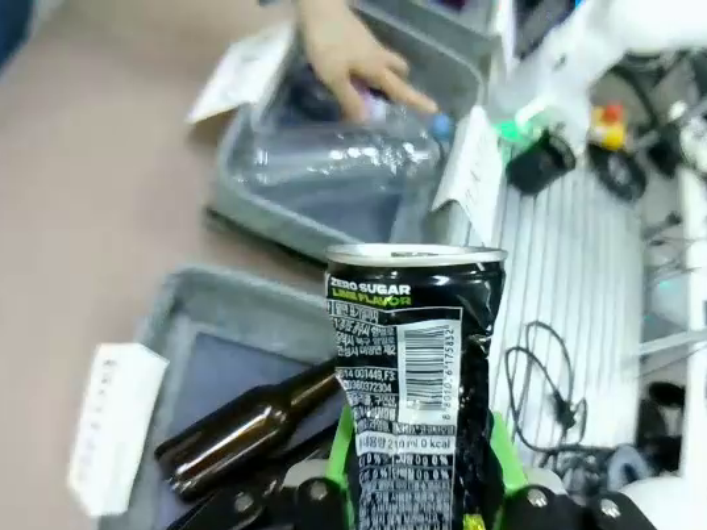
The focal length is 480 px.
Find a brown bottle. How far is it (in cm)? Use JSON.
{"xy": [252, 424], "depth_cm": 36.5}
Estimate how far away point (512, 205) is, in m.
0.791
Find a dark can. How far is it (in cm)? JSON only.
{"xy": [414, 308], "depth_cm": 11.6}
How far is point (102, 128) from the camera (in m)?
0.422
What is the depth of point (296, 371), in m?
0.444
